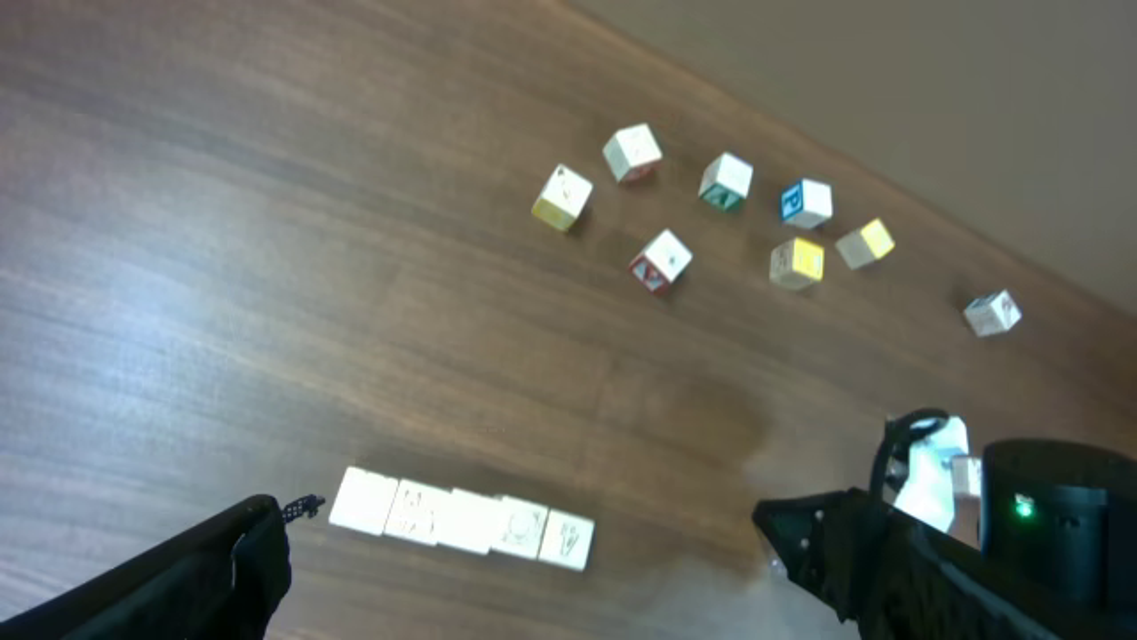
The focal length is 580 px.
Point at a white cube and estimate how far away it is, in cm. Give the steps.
Position in the image: (633, 153)
Edges: (608, 165), (654, 142)
Size in the image = sqrt((654 - 608)^2 + (165 - 142)^2) = 51 px
Actual size ≈ 3.9 cm
Distance = focal length * actual size / size in the image = 580 * 3.9 / 51 = 44.4 cm
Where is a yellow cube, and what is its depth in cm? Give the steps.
Position in the image: (800, 256)
Edges: (771, 264), (823, 264)
Size in the image = 823 - 771 = 52 px
Actual size ≈ 4.0 cm
Distance = focal length * actual size / size in the image = 580 * 4.0 / 52 = 44.6 cm
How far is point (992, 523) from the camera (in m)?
0.26
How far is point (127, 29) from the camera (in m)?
0.36
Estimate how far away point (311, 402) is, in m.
0.34
